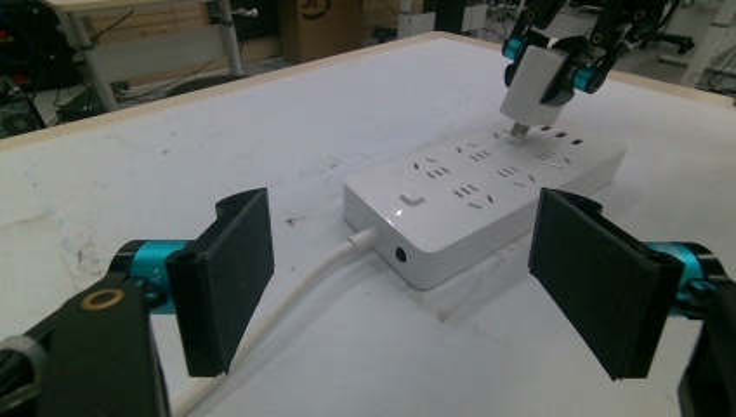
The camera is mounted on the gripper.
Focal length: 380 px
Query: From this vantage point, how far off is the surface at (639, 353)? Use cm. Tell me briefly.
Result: Looks like 7.1 centimetres.
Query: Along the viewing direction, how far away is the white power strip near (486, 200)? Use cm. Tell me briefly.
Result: That's 23.0 centimetres.
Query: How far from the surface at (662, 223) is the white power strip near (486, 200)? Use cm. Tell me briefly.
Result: It's about 14.0 centimetres.
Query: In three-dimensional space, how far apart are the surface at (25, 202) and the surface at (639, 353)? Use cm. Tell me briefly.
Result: Roughly 35.5 centimetres.
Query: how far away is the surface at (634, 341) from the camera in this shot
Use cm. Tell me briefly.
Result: Its depth is about 7.0 centimetres.
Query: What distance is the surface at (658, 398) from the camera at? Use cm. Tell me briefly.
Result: Estimated at 16.6 centimetres.
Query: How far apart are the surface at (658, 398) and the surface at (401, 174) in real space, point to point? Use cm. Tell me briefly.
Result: roughly 17.3 centimetres
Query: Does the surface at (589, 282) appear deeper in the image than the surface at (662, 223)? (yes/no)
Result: No
